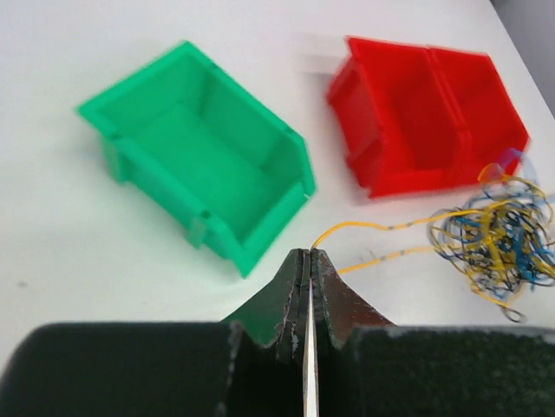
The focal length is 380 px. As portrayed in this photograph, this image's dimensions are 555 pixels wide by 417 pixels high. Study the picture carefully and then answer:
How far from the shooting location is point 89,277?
1.066ft

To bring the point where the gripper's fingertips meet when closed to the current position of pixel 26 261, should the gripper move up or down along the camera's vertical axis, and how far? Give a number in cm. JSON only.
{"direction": "down", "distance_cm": 2.2}

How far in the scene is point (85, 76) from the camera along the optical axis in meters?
0.395

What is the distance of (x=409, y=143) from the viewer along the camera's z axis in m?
0.488

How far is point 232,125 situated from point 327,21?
0.275m

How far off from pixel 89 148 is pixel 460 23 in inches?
25.80

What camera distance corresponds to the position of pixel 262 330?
0.072 metres

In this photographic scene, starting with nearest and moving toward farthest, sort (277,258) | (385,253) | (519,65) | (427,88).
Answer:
(277,258)
(385,253)
(427,88)
(519,65)

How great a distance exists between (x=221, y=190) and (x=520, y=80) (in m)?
0.614

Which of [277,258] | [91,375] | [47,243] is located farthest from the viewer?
[277,258]

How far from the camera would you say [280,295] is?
95 mm

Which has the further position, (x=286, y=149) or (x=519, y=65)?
(x=519, y=65)

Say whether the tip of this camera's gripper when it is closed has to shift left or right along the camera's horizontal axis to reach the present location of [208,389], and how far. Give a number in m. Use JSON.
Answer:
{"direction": "left", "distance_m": 0.019}

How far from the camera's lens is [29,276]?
313 mm

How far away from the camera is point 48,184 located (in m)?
0.345

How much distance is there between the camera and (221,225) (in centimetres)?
29.3

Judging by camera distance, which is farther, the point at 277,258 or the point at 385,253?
the point at 385,253

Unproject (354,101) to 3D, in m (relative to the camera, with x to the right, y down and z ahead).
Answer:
(0.090, -0.126, 0.436)

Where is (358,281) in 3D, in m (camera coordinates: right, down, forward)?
(0.087, 0.077, 0.395)

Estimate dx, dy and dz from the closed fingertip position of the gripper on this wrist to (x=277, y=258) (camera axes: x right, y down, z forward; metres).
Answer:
(-0.013, 0.030, 0.230)

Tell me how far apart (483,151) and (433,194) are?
122 millimetres

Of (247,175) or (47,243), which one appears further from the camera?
(247,175)

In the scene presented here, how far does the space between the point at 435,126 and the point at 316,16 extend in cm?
24.2

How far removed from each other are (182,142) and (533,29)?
2.472ft

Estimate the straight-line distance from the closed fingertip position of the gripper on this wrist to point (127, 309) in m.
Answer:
0.231

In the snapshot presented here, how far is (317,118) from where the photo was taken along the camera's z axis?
0.466 m

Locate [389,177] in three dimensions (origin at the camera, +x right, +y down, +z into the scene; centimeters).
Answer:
(12.6, -3.4, 41.2)
